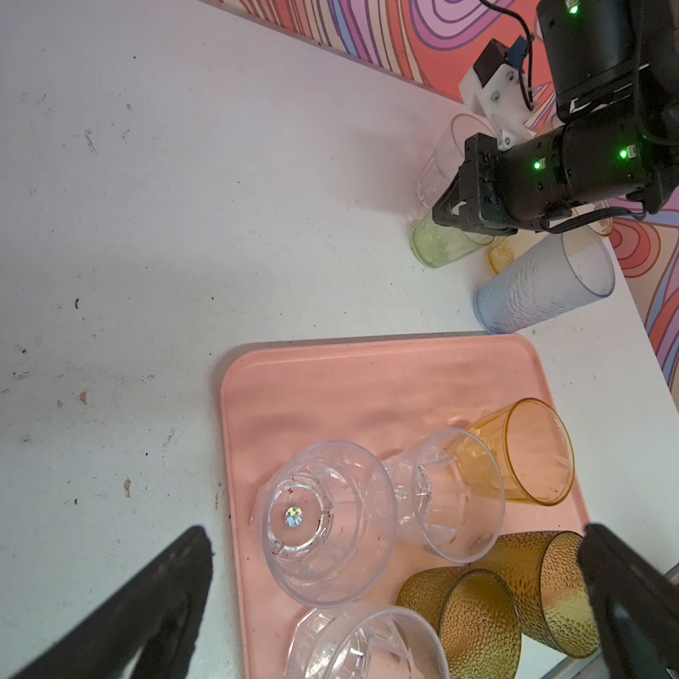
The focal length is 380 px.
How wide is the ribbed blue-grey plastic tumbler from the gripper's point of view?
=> 0.070 m
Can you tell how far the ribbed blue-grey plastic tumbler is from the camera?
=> 0.368 m
